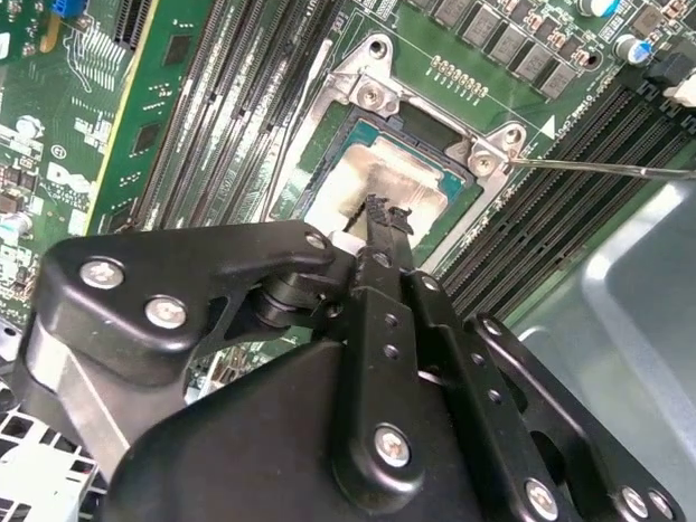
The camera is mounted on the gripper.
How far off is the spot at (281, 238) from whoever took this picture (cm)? ~10.7 cm
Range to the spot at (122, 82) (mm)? ~146 mm
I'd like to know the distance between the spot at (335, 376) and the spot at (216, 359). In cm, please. ~15.8 cm
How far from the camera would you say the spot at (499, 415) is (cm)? ~8.0 cm
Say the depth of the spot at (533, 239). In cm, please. ~17.8 cm
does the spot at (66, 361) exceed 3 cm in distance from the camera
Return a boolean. True
